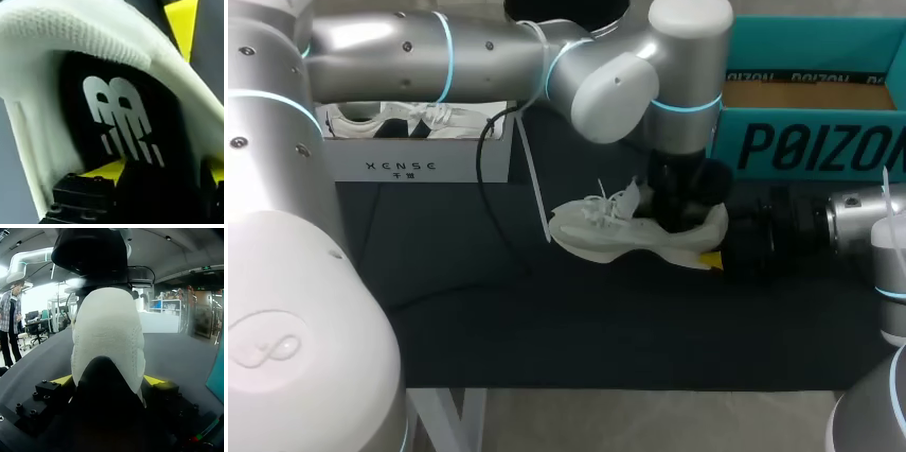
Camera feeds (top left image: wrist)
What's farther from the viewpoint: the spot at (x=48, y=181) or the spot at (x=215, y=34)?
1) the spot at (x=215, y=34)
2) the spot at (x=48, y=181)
1) the spot at (x=215, y=34)
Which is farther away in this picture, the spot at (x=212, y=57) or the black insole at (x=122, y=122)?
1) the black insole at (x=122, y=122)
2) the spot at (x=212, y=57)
2) the spot at (x=212, y=57)
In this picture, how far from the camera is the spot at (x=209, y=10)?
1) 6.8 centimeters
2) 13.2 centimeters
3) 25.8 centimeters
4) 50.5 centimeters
2) 13.2 centimeters
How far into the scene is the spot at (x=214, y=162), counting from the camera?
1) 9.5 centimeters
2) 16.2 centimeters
1) 9.5 centimeters
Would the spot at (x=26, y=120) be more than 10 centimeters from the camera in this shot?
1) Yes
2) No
2) No
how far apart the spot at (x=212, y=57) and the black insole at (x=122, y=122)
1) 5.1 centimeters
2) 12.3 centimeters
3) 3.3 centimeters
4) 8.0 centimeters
4) 8.0 centimeters
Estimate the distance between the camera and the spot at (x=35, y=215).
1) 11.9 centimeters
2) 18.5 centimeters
2) 18.5 centimeters
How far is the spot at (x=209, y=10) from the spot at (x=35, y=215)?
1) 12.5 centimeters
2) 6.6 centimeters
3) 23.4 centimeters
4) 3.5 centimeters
3) 23.4 centimeters
